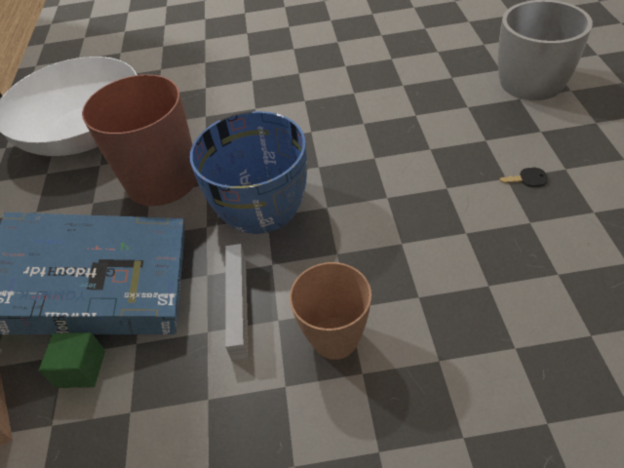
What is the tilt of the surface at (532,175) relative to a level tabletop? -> 0°
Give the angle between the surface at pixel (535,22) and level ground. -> 87°
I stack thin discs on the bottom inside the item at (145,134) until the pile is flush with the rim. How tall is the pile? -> 3.6 inches
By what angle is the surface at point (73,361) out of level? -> 0°
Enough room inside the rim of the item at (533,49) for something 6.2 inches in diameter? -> no
